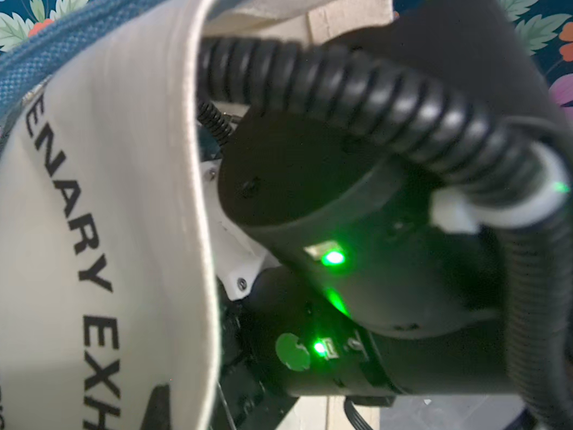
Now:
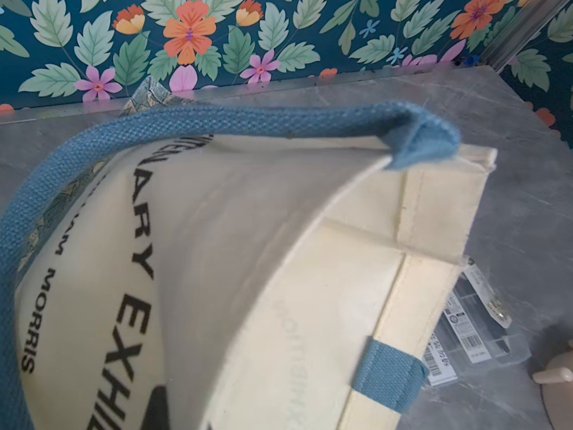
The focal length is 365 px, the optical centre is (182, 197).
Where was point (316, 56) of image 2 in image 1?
hidden
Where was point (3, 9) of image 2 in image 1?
out of view
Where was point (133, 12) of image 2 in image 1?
out of view
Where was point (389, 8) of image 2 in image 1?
out of view
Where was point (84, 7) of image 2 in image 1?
out of view
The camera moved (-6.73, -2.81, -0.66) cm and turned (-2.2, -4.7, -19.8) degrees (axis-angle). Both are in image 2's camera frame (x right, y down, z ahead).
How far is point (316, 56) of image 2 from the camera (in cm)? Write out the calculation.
Same point in image 1: hidden, so can't triangulate
Depth by eye ~ 56.1 cm
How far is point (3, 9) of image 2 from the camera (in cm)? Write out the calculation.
Same point in image 1: out of view, so can't triangulate
Depth by eye ~ 38.9 cm
